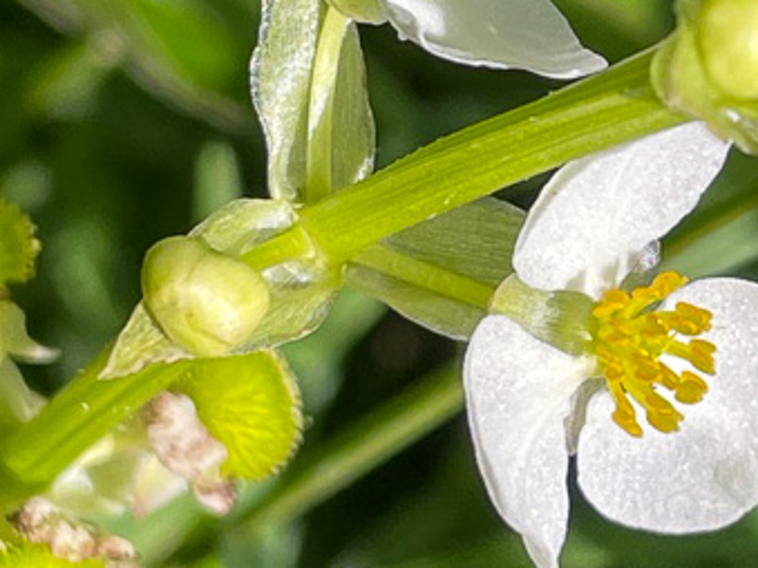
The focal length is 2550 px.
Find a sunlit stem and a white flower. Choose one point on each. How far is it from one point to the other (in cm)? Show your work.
Sunlit stem: at (620, 119), depth ≈ 12.2 cm
White flower: at (636, 361), depth ≈ 13.7 cm
Difference in the image plane ≈ 1.2 cm
Depth difference = 13.7 − 12.2 = 1.5 cm
Straight-line distance = √(difference in the image plane² + depth difference²) = √(1.2² + 1.5²) = 1.9 cm
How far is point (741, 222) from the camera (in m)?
0.174
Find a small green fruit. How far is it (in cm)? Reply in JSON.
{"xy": [202, 296], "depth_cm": 12.1}
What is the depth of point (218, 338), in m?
0.122
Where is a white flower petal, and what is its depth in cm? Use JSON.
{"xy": [524, 430], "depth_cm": 13.2}
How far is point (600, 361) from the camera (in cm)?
13.7
